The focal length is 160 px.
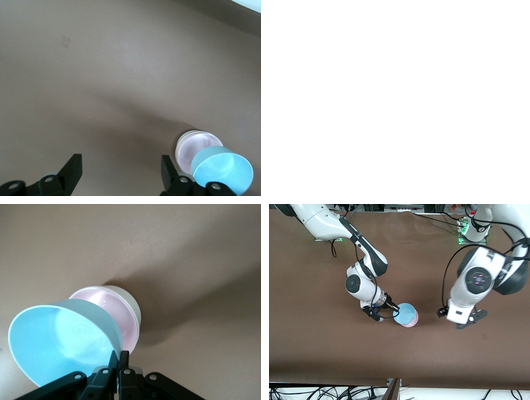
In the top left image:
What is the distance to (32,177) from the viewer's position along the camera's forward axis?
19.72 inches

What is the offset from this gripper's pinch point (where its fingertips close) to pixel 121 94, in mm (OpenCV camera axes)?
(-19, -76, 277)

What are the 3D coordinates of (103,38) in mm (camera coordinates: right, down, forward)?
(-76, -165, 423)

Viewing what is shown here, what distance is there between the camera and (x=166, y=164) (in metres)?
0.131

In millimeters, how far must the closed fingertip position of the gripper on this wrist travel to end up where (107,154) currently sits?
328

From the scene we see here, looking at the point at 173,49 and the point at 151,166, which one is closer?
the point at 173,49

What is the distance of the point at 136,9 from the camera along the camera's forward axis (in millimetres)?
406

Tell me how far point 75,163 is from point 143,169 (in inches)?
14.71

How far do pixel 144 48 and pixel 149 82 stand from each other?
0.091 m

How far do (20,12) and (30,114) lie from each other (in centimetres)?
28.6

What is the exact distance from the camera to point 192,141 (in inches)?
16.49

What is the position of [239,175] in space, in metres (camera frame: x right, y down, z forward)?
(0.224, 0.158, 0.325)

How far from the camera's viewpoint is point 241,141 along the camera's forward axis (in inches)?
16.99

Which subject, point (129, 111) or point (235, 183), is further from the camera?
point (129, 111)

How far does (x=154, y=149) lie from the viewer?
0.456 m

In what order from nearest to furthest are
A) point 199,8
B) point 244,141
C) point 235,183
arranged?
point 235,183 < point 199,8 < point 244,141

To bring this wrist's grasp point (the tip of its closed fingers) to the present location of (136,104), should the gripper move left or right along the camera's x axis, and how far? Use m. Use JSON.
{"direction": "right", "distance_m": 0.024}

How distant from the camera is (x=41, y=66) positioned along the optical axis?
44.7cm

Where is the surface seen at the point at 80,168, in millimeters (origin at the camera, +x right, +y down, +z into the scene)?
(-49, 66, 150)

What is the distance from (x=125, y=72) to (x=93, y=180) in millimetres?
345

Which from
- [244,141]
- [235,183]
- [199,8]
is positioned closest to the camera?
[235,183]

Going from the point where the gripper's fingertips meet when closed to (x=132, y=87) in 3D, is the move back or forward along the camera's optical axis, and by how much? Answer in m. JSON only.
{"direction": "forward", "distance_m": 0.271}

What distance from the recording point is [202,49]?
407mm

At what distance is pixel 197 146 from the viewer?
0.422 m

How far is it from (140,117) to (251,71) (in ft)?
1.028

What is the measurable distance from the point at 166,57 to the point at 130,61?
0.098 metres

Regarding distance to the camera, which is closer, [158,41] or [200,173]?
[200,173]
